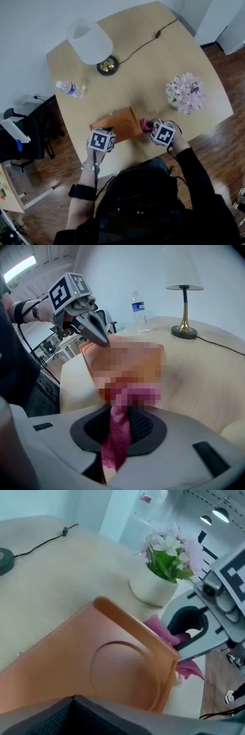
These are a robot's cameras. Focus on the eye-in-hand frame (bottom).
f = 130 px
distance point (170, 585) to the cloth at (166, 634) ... 199 mm
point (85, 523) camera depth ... 979 mm
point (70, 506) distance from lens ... 840 mm
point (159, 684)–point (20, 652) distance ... 190 mm
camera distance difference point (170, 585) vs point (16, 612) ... 179 mm
